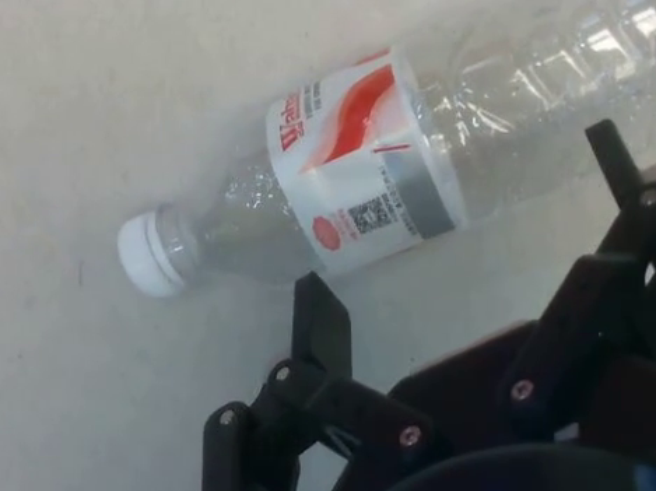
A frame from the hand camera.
<question>If a spotlight sweeping sideways lit the bottle seen at 462,119 first and then the white cap seen at 151,273, which way was it moving, left or right?</question>
<answer>left</answer>
<question>The arm must reach the bottle seen at 462,119, starting from the white cap seen at 151,273; which direction across the image is that, right or left?</question>
<answer>right</answer>
